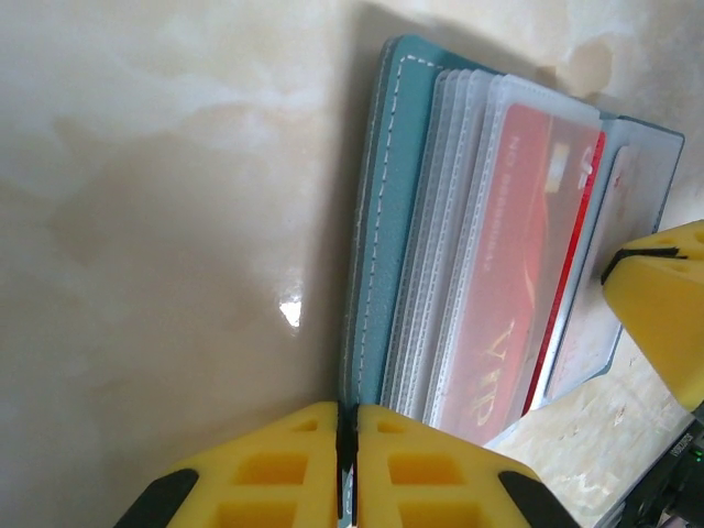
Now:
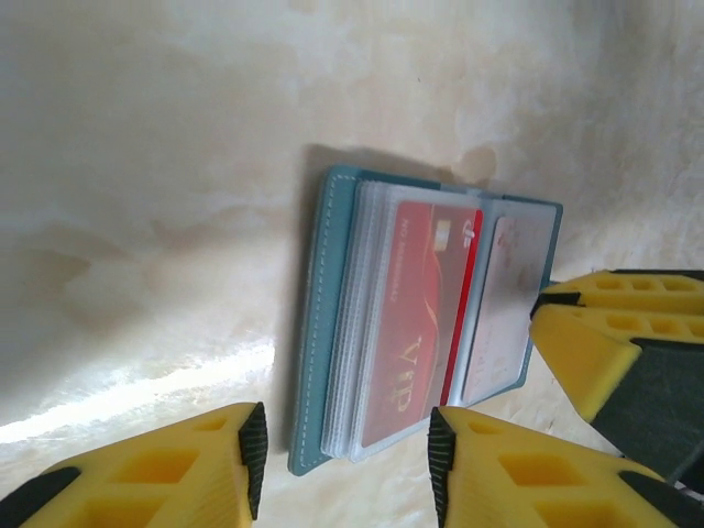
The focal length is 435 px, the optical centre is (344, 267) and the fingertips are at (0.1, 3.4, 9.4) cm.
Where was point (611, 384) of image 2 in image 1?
out of view
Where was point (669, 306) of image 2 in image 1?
out of view
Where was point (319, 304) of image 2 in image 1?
[372, 276]
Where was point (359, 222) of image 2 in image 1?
[439, 141]
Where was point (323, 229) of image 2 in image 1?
[383, 151]
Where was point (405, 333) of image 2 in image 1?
[496, 318]
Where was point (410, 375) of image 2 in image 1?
[496, 376]
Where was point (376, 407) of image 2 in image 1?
[452, 424]
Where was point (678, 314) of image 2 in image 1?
out of view
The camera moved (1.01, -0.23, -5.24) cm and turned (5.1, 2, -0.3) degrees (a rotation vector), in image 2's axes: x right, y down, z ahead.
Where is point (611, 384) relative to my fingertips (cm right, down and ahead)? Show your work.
Same point in image 1: out of view, so can't triangulate
Depth by eye ≈ 14.4 cm
Right of the camera = (x − centre x) × depth / focal length = (611 − 344) × 14.4 / 435 = 8.8 cm
Down from the camera = (y − centre y) × depth / focal length = (384 − 267) × 14.4 / 435 = 3.9 cm
Offset = (right, down, depth) − fingertips = (8.8, 3.9, 14.4) − (0.1, 3.4, 9.4) = (8.7, 0.5, 5.0) cm
Would closing now pinch that exact spot? no
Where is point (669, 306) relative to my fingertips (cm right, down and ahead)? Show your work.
Same point in image 1: out of view, so can't triangulate
Depth by eye ≈ 16.3 cm
Right of the camera ≈ 12.4 cm
Down from the camera ≈ 1.5 cm
Offset = (right, down, depth) − fingertips = (12.4, 1.5, 16.3) − (0.1, 3.4, 9.4) = (12.3, -1.9, 6.9) cm
Would closing now pinch that exact spot? no
